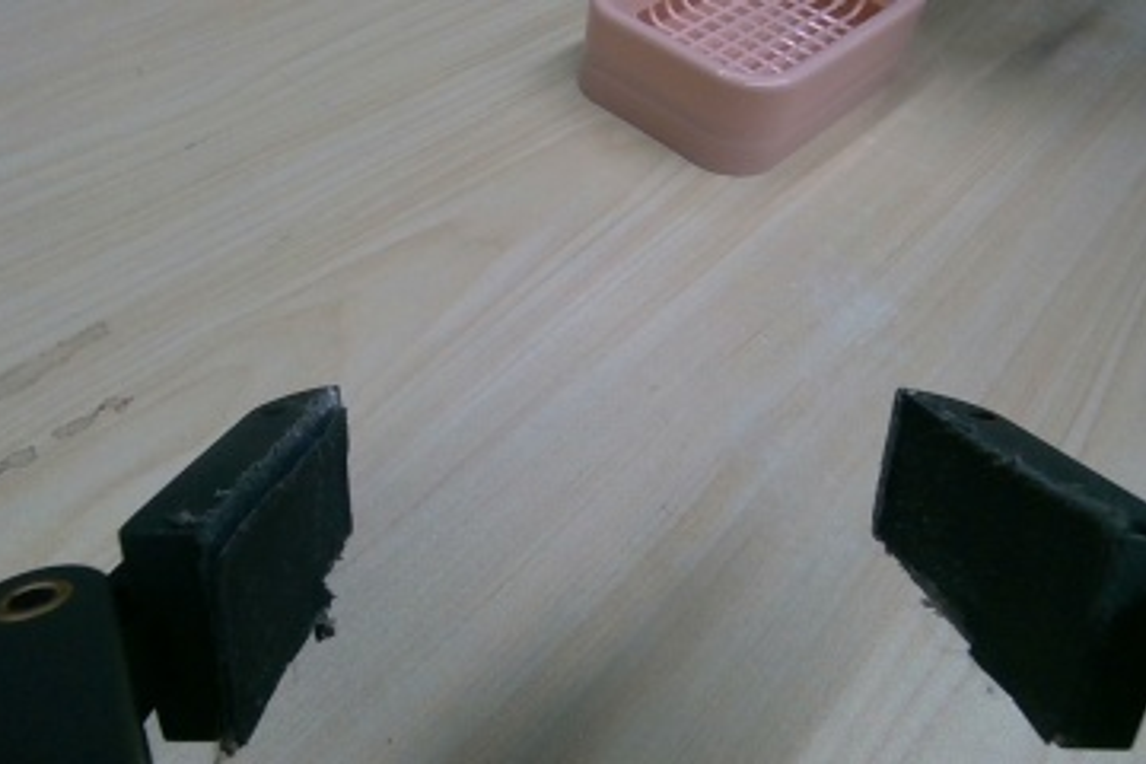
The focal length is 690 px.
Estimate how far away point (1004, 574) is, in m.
0.077
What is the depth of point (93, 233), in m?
0.209
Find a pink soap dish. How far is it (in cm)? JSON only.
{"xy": [730, 74], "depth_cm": 22.0}
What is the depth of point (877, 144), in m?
0.259
